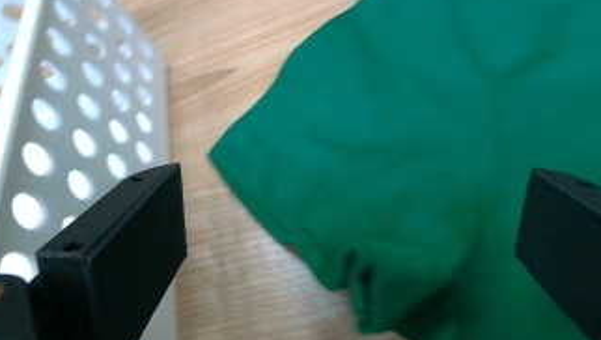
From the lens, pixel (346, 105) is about 0.161 metres away.
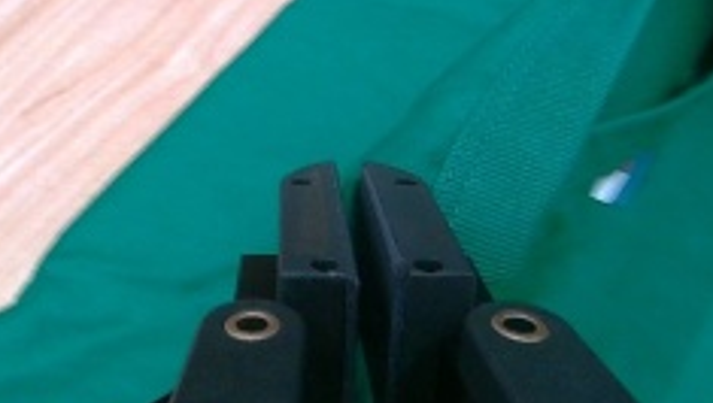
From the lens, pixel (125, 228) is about 0.198 metres away.
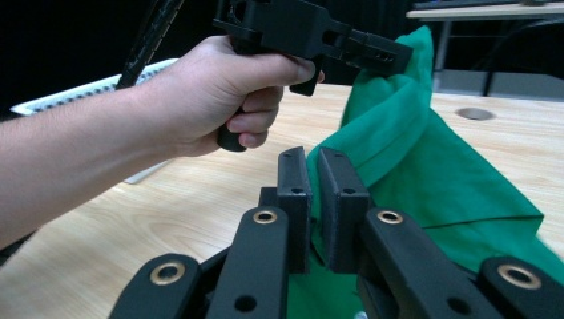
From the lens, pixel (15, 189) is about 0.169 metres away.
